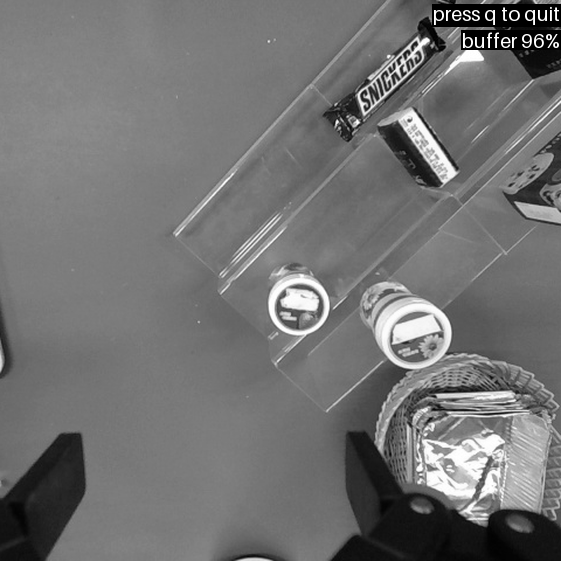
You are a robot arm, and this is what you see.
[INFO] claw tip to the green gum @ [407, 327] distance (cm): 23.1
